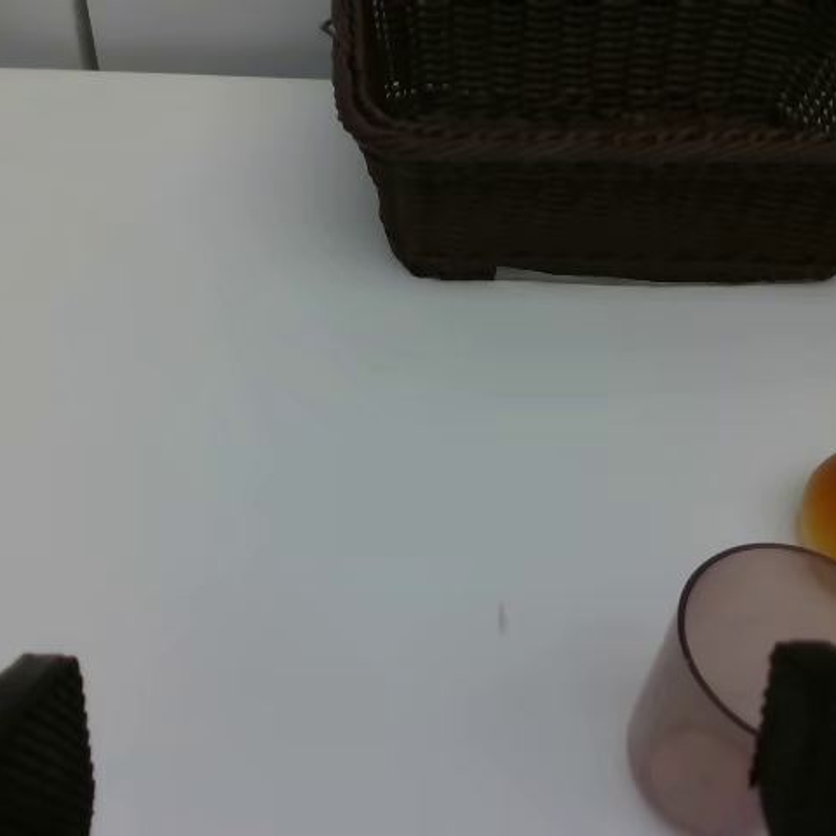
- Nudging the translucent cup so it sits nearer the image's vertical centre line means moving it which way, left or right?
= left
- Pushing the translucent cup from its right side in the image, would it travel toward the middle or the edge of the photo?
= the middle
